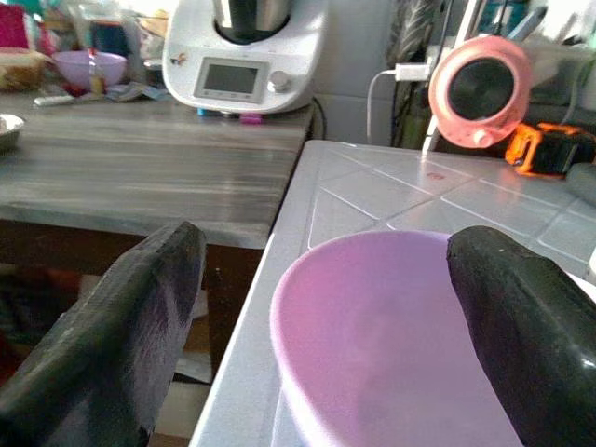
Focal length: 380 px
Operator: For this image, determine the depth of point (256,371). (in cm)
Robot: Depth: 18.6 centimeters.
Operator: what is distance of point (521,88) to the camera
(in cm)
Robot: It's roughly 51.7 centimeters from the lens.
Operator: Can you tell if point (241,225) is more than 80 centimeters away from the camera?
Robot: No.
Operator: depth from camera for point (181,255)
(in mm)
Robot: Maybe 83 millimeters.
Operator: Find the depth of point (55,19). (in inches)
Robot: The camera is 34.5 inches from point (55,19).
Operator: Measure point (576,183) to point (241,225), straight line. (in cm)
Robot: 41.0 centimeters
